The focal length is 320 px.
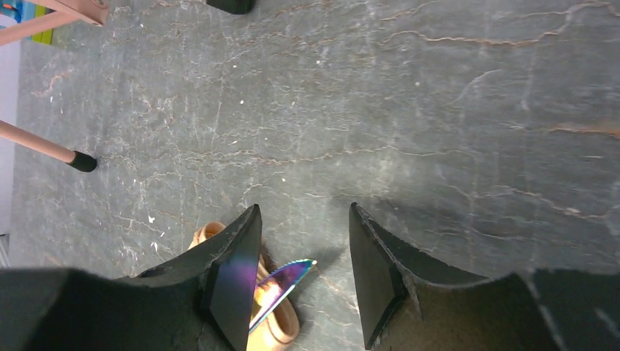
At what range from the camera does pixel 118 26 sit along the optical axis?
319 mm

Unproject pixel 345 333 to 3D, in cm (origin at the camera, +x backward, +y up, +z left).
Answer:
(-16.9, -8.5, -2.0)

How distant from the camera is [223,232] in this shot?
0.107m

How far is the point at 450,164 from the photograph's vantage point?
0.136 meters

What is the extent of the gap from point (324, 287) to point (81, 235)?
0.369 metres

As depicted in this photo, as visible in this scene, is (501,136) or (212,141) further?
(212,141)

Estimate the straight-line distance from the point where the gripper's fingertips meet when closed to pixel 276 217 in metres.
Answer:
0.051

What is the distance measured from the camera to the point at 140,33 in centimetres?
29.2

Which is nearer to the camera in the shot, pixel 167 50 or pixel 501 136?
pixel 501 136

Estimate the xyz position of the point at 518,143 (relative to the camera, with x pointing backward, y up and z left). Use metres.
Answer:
(-0.121, 0.013, -0.081)

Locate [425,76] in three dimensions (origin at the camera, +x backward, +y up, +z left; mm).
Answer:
(-141, 45, -53)

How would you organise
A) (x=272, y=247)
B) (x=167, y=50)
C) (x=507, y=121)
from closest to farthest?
(x=507, y=121) < (x=272, y=247) < (x=167, y=50)

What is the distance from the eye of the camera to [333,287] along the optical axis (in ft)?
0.568

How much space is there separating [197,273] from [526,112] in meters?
0.127

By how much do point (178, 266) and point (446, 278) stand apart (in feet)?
0.205

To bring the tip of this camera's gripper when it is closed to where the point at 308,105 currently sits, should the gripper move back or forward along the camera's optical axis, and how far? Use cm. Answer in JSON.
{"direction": "forward", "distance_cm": 3.0}

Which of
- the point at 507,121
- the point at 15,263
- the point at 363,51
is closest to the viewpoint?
the point at 507,121

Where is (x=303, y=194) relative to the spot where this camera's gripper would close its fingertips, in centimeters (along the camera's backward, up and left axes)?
(-3.4, 0.7, 0.1)

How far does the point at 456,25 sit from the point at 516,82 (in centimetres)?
3.5

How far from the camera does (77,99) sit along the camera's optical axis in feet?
1.277

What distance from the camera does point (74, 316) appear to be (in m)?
0.035

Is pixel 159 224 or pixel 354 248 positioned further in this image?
pixel 159 224

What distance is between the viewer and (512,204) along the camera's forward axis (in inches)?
4.83

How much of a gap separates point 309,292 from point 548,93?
14.8 centimetres

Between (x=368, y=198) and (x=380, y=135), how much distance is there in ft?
0.104

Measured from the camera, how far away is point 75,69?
1.282ft

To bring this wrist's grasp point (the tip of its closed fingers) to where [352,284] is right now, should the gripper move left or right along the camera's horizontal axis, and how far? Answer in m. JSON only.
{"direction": "right", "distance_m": 0.025}
